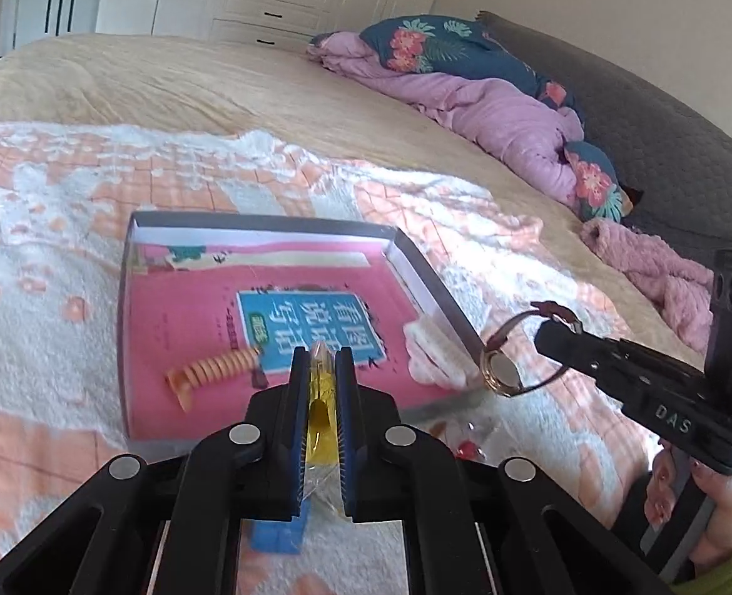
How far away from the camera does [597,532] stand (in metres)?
0.052

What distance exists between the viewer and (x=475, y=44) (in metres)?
1.198

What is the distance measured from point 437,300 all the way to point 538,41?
1987 mm

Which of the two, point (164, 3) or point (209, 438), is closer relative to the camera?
point (209, 438)

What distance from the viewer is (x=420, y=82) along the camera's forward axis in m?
1.271

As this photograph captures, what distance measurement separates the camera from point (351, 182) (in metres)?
0.513

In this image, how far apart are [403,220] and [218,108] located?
0.465 m

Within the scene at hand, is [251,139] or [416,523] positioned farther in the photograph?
[251,139]

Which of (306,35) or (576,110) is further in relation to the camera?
(306,35)

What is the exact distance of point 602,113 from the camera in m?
1.318

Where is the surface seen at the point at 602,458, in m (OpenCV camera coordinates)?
(0.258, 0.175, 0.332)

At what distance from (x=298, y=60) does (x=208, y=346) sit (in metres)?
1.594

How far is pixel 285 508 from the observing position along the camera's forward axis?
0.068m

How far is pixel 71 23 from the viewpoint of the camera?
1722mm

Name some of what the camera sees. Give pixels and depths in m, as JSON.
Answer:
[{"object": "orange-and-white blanket", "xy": [8, 307], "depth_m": 0.212}, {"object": "shallow box", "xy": [436, 282], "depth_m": 0.412}, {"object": "pink book", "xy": [196, 307], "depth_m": 0.301}]

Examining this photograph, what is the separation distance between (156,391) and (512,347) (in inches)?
14.09

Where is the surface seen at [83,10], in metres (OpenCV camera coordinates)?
(-2.083, -2.161, 1.699)

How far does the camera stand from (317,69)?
1.371 meters
